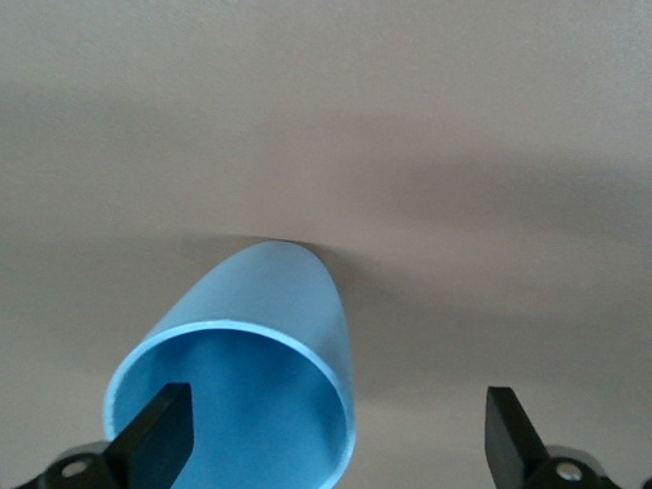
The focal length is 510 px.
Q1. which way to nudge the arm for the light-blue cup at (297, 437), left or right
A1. left

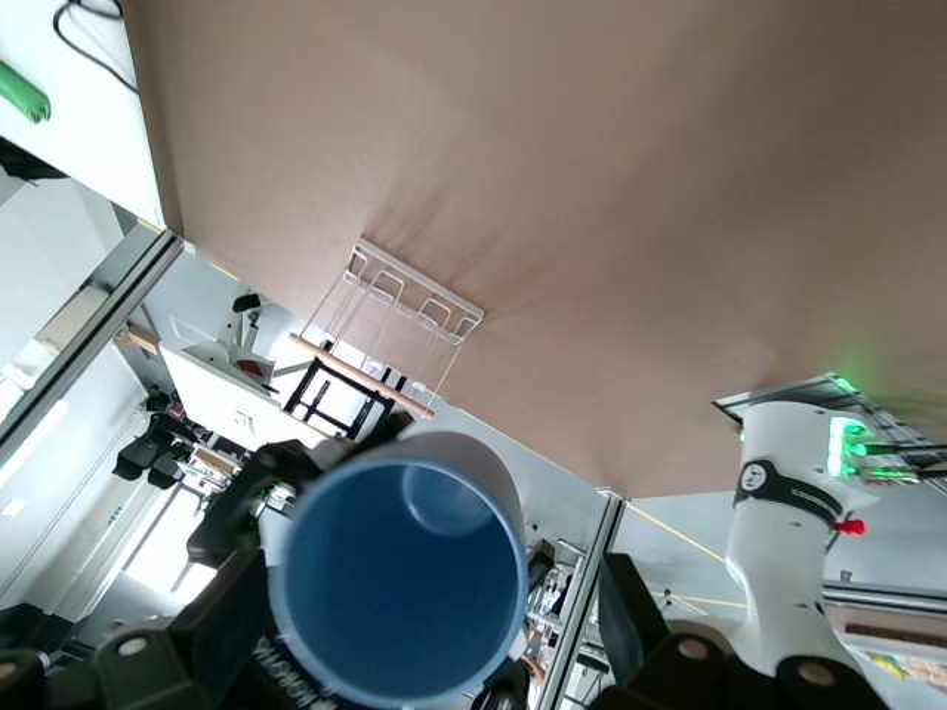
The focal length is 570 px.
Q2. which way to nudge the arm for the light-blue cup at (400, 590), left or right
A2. left

